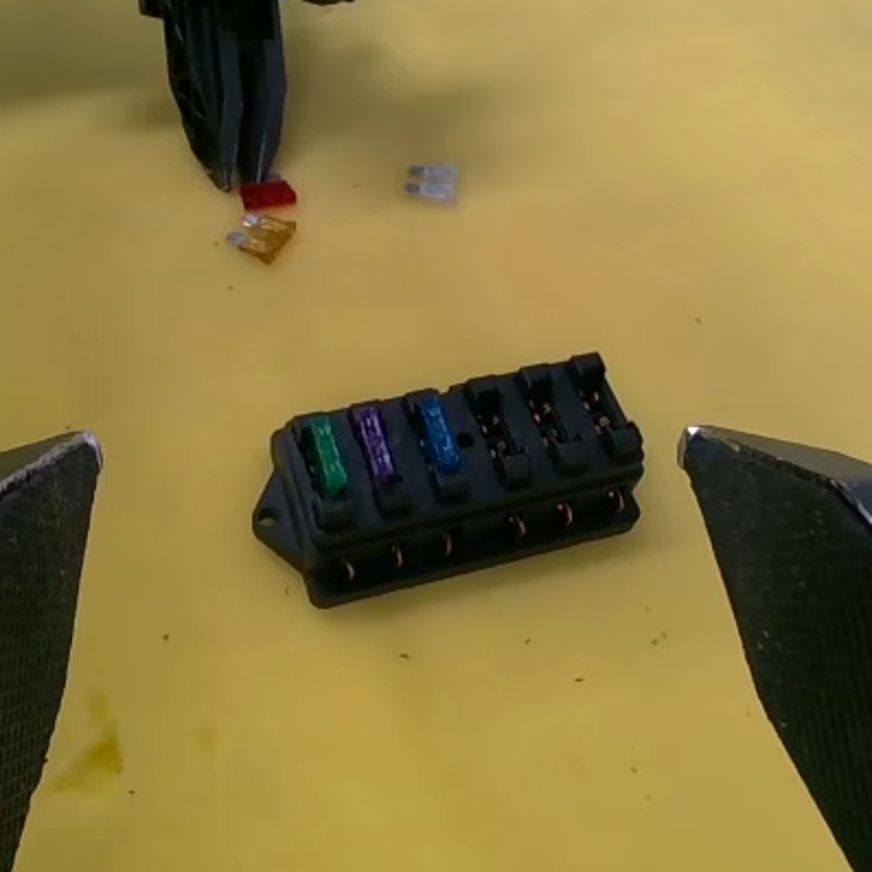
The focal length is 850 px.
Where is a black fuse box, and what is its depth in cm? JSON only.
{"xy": [421, 487], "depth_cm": 21.3}
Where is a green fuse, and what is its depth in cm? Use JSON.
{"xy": [329, 476], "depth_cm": 20.8}
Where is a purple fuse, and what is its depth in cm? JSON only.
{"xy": [369, 421], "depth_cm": 21.8}
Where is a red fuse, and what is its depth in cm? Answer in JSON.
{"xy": [261, 193], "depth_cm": 29.5}
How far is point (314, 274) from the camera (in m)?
0.284
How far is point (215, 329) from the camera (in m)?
0.270
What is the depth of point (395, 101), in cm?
32.8
